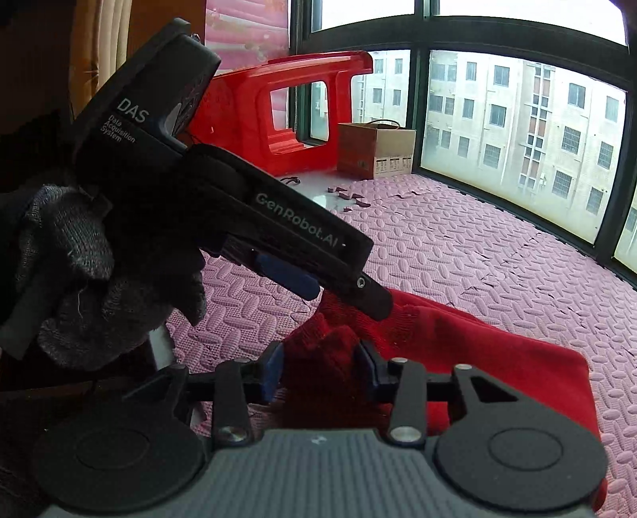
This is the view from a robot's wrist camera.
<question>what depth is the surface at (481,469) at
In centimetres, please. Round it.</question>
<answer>About 4 cm</answer>
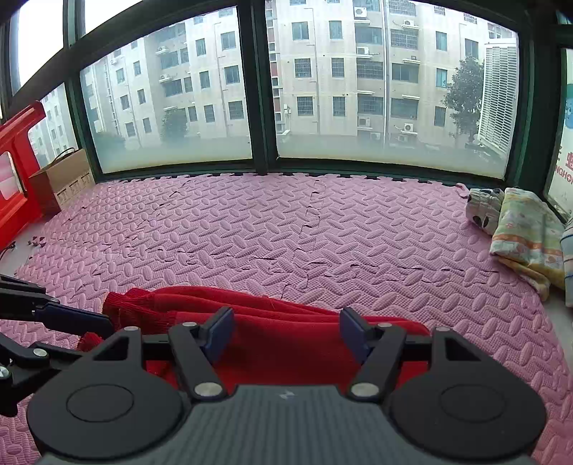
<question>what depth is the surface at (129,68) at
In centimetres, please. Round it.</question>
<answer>About 50 cm</answer>
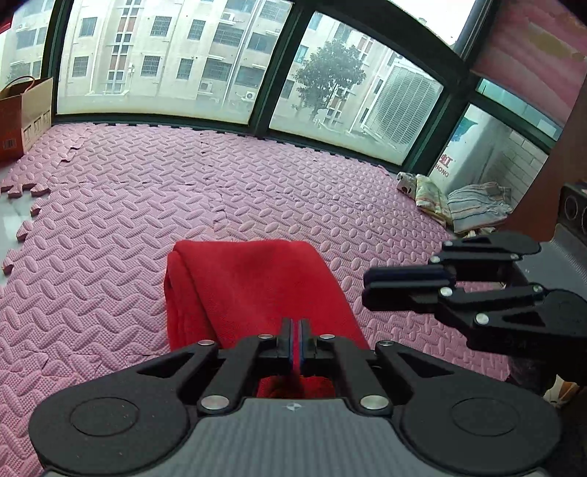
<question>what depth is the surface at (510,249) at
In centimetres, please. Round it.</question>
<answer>About 16 cm</answer>
